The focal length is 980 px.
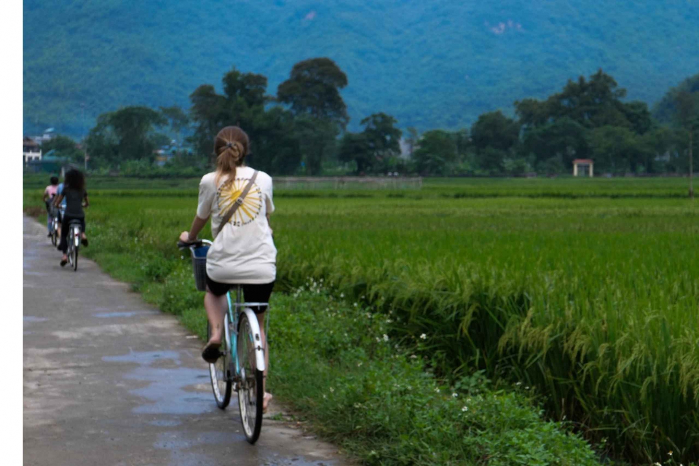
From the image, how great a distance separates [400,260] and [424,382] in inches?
159

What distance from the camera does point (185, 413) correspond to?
631 centimetres

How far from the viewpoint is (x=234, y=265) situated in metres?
5.62

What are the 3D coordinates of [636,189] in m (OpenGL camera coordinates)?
(18.06, 2.76, -61.66)

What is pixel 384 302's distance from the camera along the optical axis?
9508 mm

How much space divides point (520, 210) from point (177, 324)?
2459 cm

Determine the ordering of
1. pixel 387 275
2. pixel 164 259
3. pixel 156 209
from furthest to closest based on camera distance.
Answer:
pixel 156 209
pixel 164 259
pixel 387 275

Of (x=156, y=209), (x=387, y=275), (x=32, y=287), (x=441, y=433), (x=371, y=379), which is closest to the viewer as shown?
(x=441, y=433)

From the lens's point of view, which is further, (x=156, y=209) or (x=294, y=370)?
(x=156, y=209)

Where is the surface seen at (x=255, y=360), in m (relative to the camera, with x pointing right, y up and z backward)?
(-0.52, -0.70, -5.41)

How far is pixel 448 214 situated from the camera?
105ft

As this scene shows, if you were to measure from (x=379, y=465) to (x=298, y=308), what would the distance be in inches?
195

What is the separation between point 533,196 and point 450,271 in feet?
151

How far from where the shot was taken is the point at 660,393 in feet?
17.4

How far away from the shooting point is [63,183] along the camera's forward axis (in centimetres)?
1806

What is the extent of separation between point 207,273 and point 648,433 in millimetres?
2666

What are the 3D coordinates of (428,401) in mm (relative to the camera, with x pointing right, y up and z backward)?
(469, -998, -5777)

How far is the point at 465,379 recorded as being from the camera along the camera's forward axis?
259 inches

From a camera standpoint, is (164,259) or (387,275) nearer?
(387,275)

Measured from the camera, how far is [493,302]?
7.90 meters

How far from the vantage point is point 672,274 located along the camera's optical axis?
887 cm

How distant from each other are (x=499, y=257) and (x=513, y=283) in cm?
279
